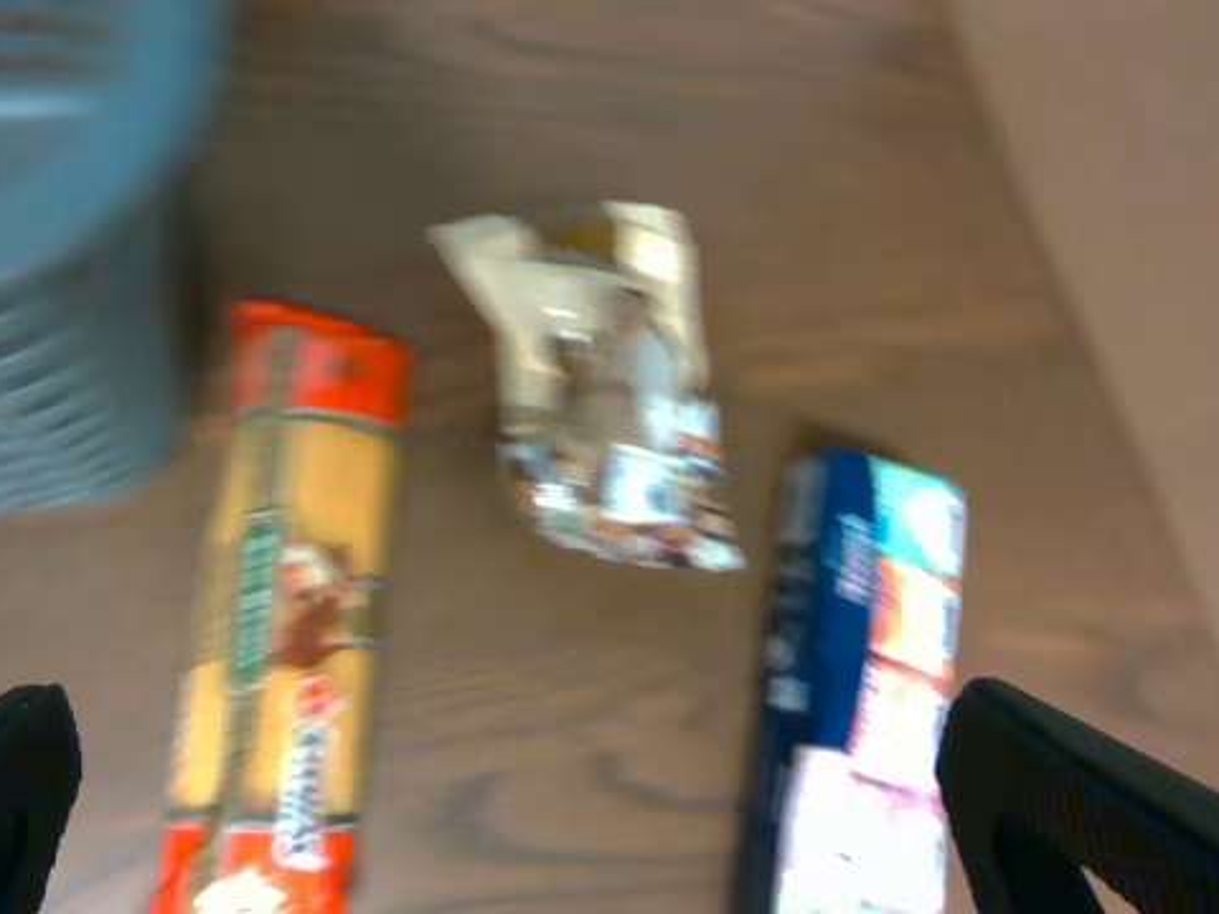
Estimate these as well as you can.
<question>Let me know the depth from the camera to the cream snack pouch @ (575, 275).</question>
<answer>43.8 cm from the camera.</answer>
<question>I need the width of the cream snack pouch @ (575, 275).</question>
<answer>About 12.6 cm, judging by the image.</answer>
